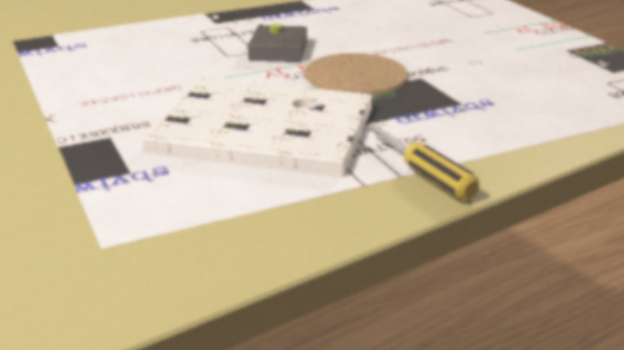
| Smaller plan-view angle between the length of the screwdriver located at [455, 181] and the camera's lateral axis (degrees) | 58 |
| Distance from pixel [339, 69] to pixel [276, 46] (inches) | 2.7 |
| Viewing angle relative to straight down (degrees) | 61 |
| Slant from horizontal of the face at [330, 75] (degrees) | 0 |
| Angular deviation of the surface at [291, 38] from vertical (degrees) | 88 |
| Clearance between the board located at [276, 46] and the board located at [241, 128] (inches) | 3.2 |
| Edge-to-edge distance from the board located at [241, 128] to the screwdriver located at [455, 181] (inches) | 0.3 |
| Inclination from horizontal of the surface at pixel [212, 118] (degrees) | 0 |
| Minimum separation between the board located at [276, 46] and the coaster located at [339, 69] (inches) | 0.4 |
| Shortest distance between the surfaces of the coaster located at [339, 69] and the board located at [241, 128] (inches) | 0.9 |
